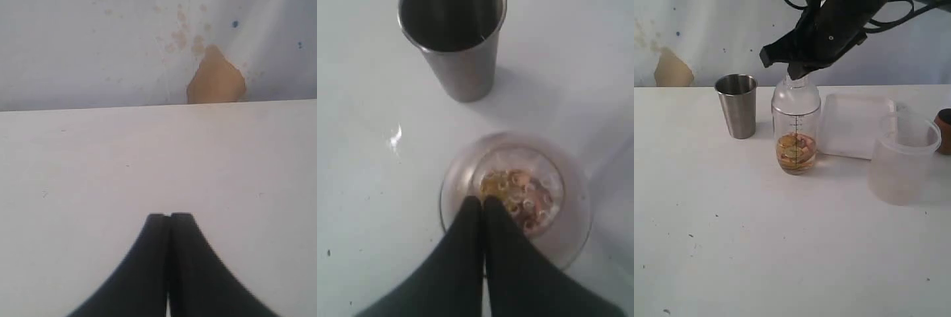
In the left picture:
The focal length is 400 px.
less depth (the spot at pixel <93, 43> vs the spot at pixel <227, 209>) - the spot at pixel <227, 209>
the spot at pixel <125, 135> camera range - 62.6 centimeters
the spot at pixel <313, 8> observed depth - 66.4 centimeters
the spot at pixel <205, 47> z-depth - 71.2 centimeters
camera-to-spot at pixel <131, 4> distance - 68.2 centimeters
